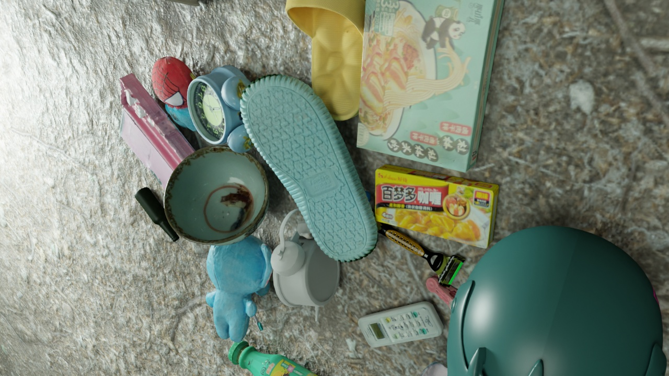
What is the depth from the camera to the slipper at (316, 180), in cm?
64.6
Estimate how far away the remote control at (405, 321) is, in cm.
68.9
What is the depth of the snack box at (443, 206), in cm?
59.6
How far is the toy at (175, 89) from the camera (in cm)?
78.3
